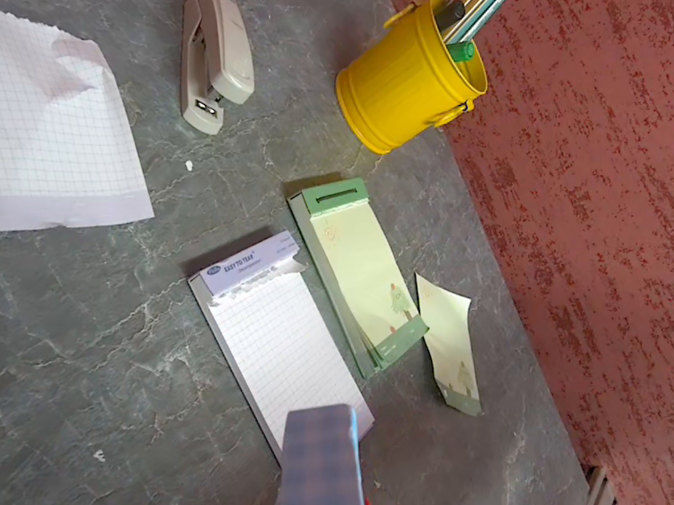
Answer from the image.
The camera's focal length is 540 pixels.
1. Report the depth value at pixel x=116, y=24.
Its depth is about 14.1 inches.
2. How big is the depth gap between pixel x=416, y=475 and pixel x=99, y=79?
Just about 4.1 inches.
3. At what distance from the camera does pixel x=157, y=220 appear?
12.9 inches or so.
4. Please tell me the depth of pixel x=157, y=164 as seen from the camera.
Somewhere near 13.5 inches.
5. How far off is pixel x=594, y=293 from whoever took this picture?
The depth is 27.9 inches.
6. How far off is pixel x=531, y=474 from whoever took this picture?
Its depth is about 22.4 inches.
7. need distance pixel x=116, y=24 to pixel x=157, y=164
I'd say 3.7 inches.
